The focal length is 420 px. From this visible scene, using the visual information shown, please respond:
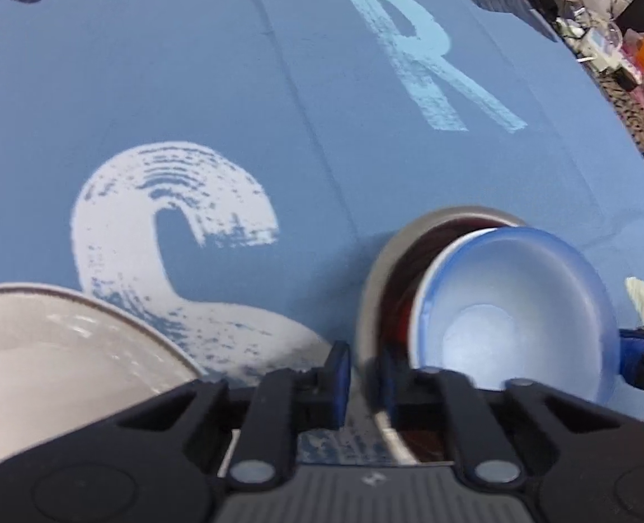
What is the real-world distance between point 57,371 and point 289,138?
6.85 inches

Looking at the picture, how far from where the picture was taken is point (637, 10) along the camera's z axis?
938 mm

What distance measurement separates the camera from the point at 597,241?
297 mm

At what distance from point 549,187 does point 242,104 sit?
24.5 centimetres

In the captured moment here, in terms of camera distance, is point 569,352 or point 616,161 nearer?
point 569,352

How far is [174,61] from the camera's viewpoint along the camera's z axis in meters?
0.234

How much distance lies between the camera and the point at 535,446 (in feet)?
0.222

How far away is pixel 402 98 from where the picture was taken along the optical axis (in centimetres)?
28.4

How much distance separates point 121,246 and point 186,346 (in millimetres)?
56

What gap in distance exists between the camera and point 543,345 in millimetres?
176

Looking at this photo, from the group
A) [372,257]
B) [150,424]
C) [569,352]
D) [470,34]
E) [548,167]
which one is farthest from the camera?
[470,34]

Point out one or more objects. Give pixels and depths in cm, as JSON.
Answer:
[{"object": "steel bowl", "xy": [373, 280], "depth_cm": 16.0}]

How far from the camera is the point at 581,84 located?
1.393ft

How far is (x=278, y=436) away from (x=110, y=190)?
16.7 cm

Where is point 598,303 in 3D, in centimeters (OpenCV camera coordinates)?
(13.1, 2.1, 16.8)

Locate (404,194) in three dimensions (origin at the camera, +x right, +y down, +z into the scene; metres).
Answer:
(0.050, -0.041, 0.246)

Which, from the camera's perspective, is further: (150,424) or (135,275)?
(135,275)

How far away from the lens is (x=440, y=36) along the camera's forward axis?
1.134 ft
